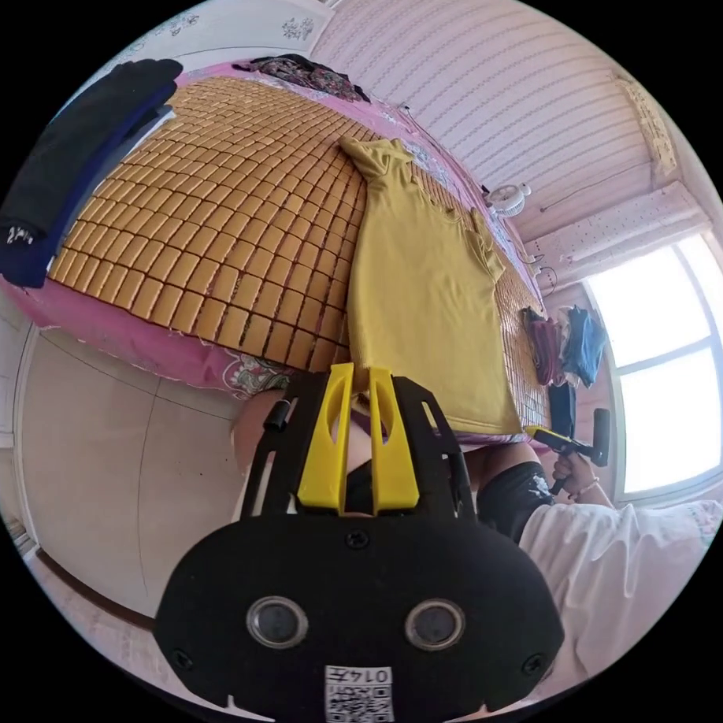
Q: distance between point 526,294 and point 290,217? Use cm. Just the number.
121.9
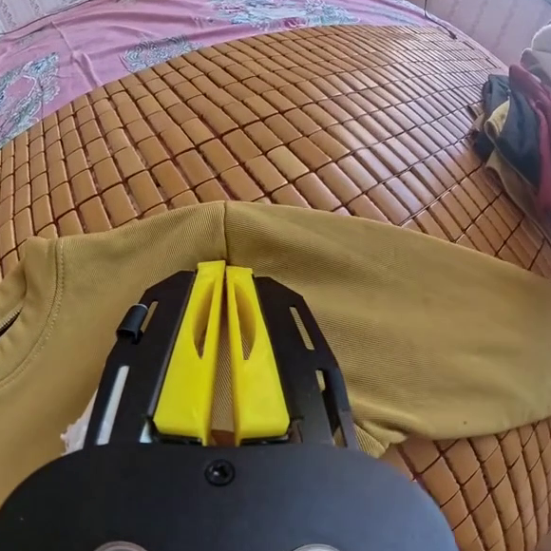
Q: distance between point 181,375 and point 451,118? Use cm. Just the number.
44.8
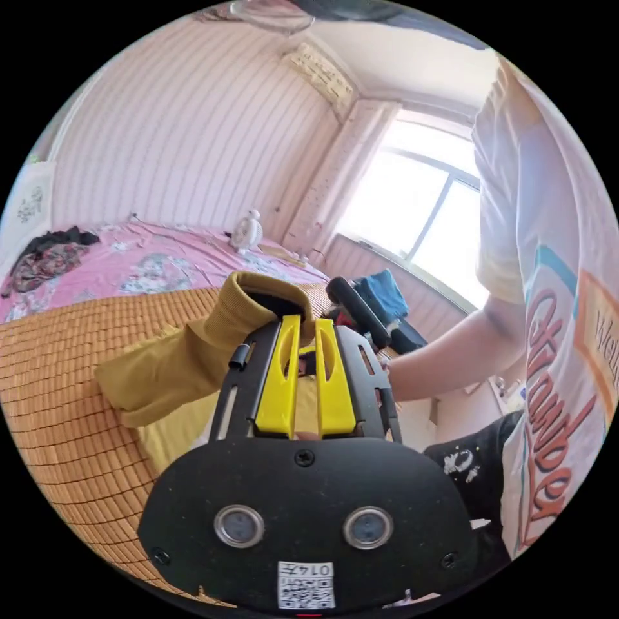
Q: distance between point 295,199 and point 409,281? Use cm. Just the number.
169.7
